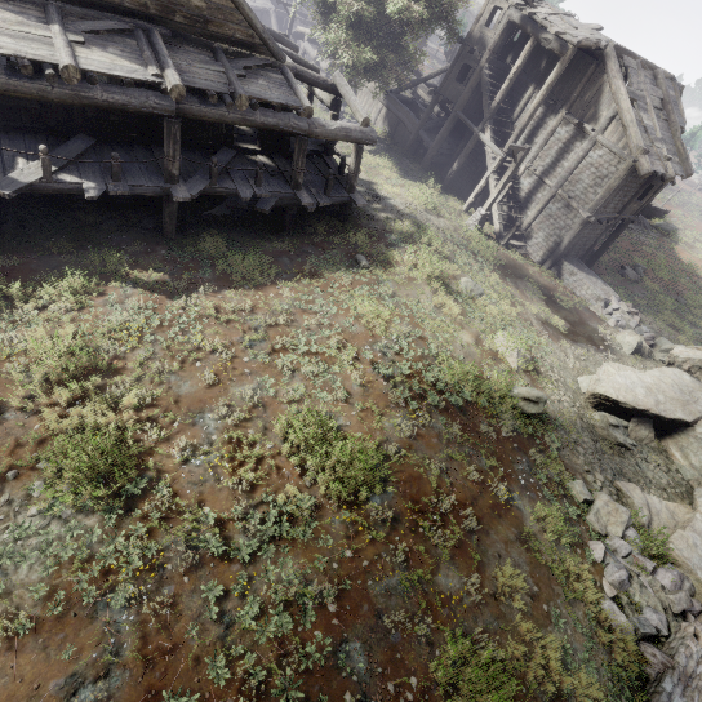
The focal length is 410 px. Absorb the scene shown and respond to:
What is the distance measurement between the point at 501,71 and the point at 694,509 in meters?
23.0

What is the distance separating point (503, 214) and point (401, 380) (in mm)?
16309

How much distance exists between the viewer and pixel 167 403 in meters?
8.89

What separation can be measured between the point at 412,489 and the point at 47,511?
633cm

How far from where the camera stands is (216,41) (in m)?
12.3

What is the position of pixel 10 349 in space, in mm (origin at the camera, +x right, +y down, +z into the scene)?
(-7214, -50, 8861)

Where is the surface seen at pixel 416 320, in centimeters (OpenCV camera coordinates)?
(205, -96, 1288)

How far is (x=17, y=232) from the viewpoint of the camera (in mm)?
11265

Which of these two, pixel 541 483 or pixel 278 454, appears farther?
pixel 541 483

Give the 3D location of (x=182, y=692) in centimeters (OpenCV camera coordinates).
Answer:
(-221, 448, 557)

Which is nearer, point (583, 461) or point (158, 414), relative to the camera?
point (158, 414)

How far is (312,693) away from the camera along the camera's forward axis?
585cm

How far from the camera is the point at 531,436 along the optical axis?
1142 cm

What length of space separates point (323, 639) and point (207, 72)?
1369cm

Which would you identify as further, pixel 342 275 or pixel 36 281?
pixel 342 275

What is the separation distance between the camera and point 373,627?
6.56 meters

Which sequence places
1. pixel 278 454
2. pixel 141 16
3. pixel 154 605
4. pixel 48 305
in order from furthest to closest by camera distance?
pixel 141 16
pixel 48 305
pixel 278 454
pixel 154 605

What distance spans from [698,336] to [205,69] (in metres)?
28.6

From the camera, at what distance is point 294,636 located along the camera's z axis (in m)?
6.30

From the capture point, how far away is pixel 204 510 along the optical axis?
733 centimetres

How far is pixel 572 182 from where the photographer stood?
69.6ft

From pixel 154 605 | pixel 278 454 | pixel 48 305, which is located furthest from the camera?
pixel 48 305

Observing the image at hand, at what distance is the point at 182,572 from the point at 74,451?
10.1 ft
